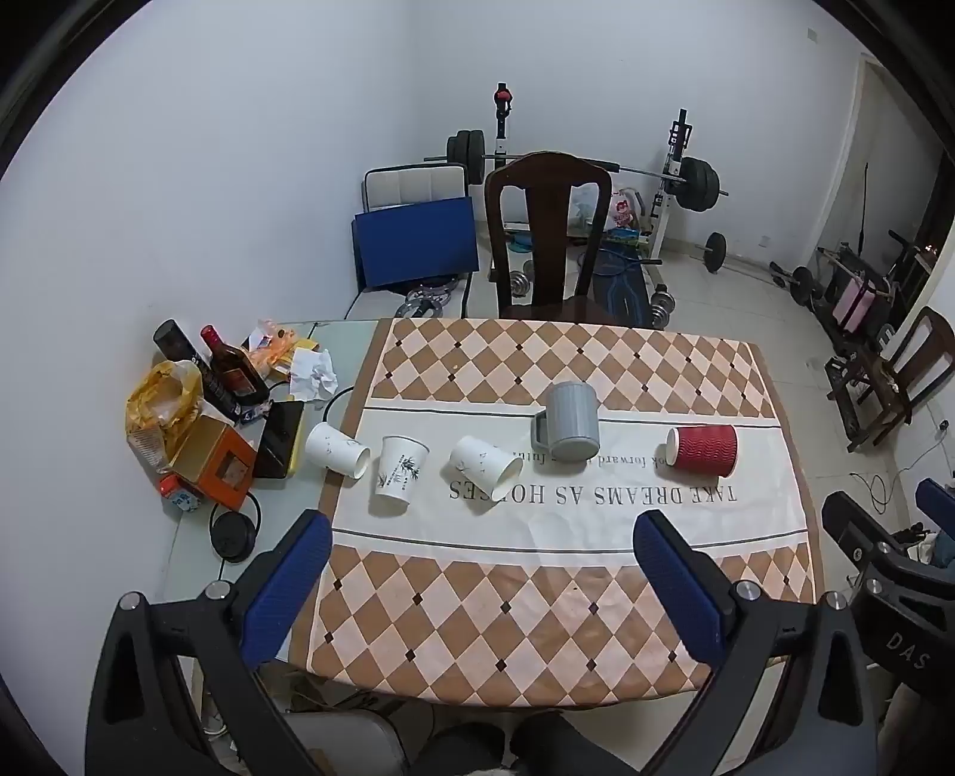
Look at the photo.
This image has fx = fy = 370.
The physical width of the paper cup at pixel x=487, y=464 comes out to 0.059 m.
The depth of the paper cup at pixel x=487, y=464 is 0.495 m.
